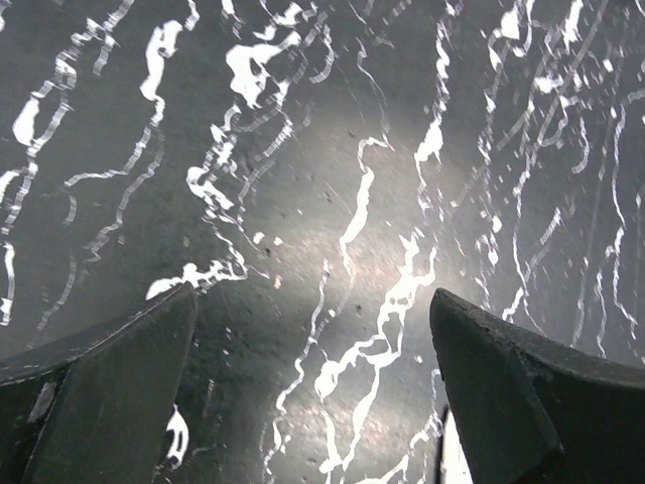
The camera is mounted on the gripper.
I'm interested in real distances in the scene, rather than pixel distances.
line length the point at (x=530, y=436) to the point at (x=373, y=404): 0.163 m
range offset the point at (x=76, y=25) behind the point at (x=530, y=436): 0.152 m
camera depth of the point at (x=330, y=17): 0.256 m
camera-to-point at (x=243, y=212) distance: 0.234 m
